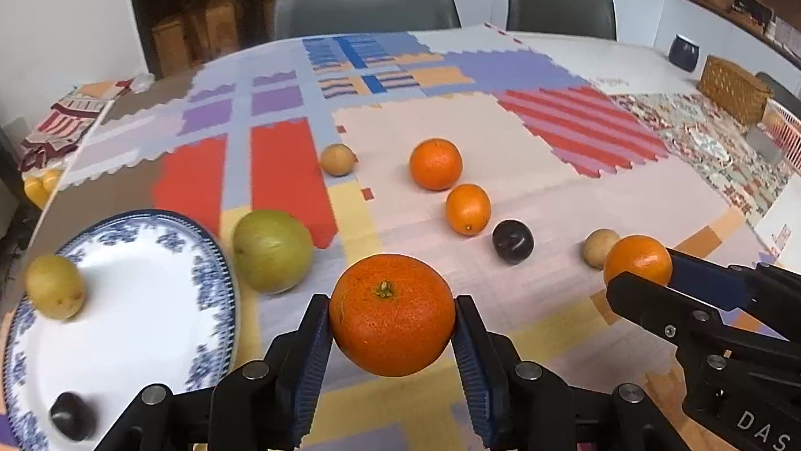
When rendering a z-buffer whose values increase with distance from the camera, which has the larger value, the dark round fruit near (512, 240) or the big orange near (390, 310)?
the dark round fruit
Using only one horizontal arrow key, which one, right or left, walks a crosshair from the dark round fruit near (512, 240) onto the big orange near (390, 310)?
left
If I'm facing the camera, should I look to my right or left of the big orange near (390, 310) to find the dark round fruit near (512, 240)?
left
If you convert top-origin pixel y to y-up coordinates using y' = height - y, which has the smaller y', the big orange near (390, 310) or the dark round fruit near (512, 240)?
the big orange
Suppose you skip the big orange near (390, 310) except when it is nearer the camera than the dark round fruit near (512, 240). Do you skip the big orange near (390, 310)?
no
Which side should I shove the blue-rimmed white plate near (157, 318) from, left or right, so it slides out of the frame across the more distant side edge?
left
